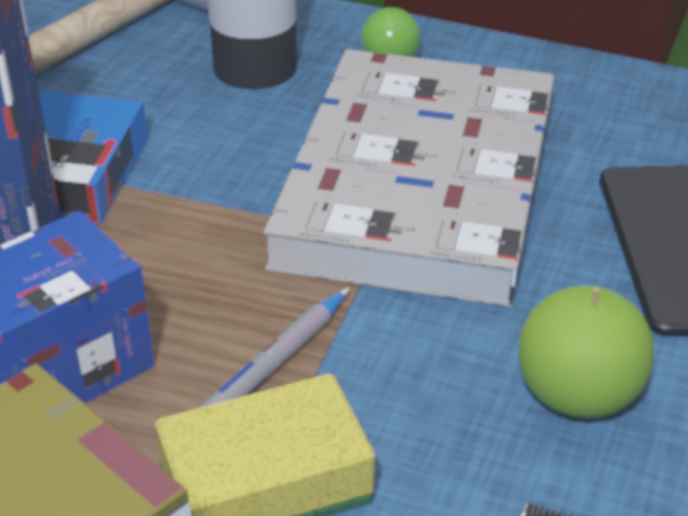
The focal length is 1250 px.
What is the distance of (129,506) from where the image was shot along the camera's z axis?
33.5 cm

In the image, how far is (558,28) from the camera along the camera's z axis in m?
2.136

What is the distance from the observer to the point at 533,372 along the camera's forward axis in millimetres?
610

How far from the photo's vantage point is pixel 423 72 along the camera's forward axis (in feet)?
2.739

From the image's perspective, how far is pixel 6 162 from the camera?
25.15 inches

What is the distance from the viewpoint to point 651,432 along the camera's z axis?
62.5 cm

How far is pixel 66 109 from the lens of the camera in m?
0.793
